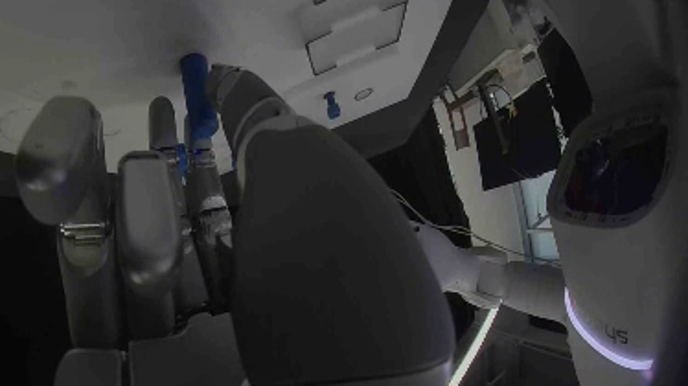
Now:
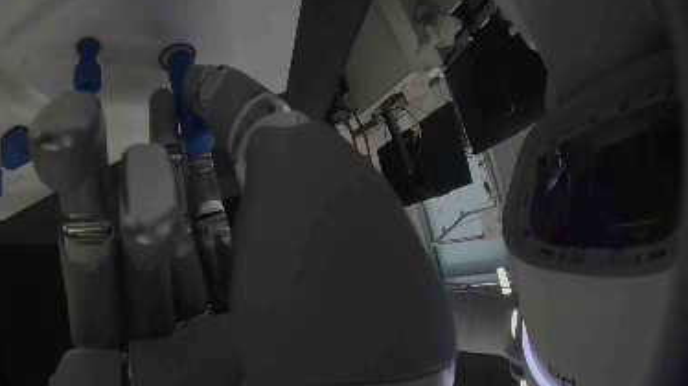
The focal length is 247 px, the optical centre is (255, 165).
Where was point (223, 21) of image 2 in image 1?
[389, 75]
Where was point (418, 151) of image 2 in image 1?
[513, 130]
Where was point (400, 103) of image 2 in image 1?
[495, 80]
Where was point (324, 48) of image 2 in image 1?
[435, 73]
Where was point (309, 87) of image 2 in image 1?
[423, 93]
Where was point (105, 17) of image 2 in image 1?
[343, 81]
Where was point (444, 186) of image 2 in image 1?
[537, 168]
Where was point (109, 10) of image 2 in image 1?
[346, 78]
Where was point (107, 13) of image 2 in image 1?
[344, 79]
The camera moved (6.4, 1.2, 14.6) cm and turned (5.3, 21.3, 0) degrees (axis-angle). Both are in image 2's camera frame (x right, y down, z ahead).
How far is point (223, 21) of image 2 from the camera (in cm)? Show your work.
Same point in image 1: (389, 75)
Lens distortion: too large to triangulate
Estimated depth ≈ 12.8 cm
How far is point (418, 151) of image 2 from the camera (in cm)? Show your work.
Same point in image 1: (513, 130)
Lens distortion: too large to triangulate
Estimated depth ≈ 110.9 cm
